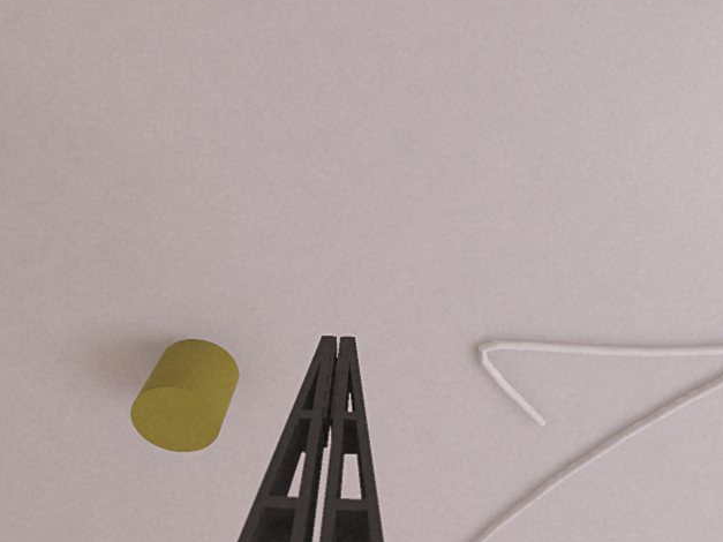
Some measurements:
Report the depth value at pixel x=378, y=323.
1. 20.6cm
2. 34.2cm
1
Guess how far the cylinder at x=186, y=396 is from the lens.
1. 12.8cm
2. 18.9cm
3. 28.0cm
2
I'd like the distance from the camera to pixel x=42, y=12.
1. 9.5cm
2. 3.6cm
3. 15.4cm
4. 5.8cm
3
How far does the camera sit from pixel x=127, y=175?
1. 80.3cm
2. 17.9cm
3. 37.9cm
2
